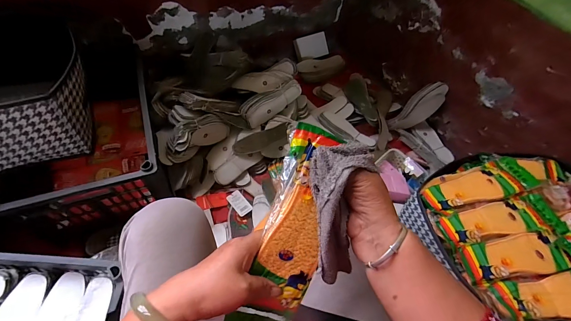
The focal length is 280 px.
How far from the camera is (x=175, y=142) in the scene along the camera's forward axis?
77.9cm

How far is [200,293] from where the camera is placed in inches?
10.06

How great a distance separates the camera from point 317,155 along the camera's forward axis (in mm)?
312

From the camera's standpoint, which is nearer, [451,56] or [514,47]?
[514,47]

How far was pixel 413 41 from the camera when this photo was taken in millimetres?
1077

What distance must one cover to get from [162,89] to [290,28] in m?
0.66

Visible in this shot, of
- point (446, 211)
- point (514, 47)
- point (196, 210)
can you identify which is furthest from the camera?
point (514, 47)

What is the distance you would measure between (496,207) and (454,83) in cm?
57.6

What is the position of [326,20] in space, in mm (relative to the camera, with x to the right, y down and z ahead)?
(197, -669, 1348)

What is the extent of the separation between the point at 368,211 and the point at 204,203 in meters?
0.67

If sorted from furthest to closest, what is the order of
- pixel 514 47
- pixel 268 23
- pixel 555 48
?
1. pixel 268 23
2. pixel 514 47
3. pixel 555 48

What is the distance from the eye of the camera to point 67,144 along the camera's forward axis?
2.024 ft

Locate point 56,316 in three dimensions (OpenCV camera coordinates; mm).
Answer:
(-423, 287, 522)

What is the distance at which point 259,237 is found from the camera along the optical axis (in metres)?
0.30

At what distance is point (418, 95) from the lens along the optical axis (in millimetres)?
1041

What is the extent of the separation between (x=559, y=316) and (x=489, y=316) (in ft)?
1.16

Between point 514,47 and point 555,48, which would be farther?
point 514,47

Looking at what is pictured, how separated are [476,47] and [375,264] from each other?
3.017ft

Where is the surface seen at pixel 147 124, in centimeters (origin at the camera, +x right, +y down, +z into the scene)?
(-34.5, -9.1, 70.7)

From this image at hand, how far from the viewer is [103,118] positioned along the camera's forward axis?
93.8 centimetres

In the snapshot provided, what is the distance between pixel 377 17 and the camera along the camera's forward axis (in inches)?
46.66

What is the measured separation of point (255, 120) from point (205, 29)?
39.0 cm

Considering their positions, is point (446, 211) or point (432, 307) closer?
point (432, 307)
